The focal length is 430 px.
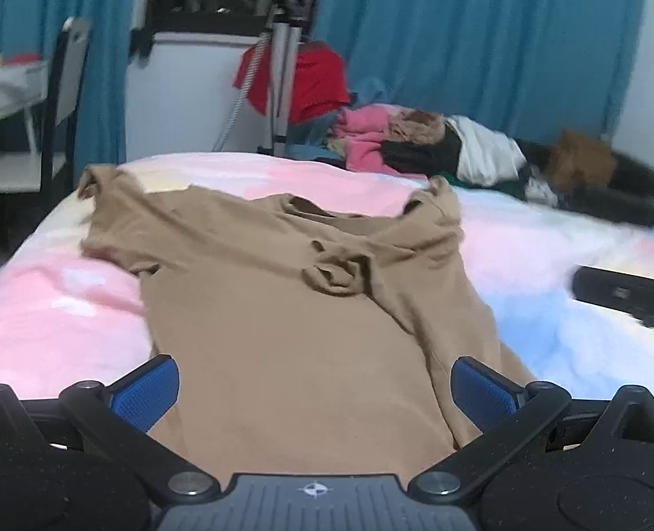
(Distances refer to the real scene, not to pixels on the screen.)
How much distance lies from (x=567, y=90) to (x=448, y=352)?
1843 millimetres

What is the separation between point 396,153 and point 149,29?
3.917 ft

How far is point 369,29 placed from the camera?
4.912 feet

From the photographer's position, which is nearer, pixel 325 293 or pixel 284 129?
pixel 325 293

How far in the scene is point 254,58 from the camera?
1.207 m

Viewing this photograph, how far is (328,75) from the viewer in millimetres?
1332

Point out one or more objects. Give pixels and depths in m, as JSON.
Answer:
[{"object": "bed", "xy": [27, 316], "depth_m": 0.330}]

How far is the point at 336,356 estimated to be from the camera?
36.2cm

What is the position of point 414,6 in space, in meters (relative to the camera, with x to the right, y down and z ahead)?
(0.359, -1.036, 1.455)

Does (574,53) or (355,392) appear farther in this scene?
(574,53)

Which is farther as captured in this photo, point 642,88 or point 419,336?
point 642,88

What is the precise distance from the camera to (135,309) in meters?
0.373

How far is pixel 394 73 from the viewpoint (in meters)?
1.610

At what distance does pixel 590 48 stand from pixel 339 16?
1184 mm

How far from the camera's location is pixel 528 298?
493 millimetres

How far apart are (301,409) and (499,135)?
1328 mm

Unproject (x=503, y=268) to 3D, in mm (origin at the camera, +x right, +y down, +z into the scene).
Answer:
(237, 5, 538)

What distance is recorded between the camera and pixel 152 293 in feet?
1.286
